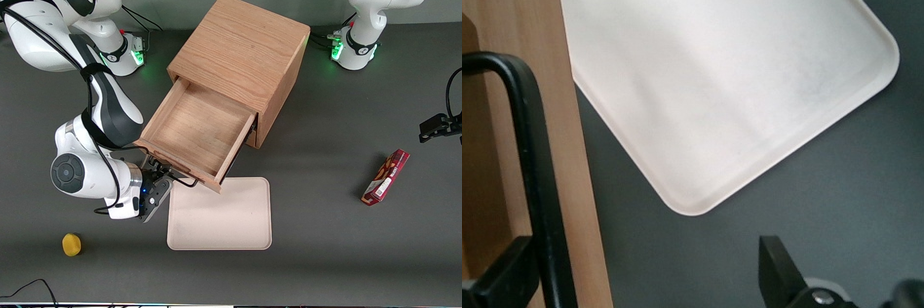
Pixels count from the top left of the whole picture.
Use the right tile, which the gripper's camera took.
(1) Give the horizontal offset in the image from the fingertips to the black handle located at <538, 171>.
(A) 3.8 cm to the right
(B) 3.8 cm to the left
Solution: B
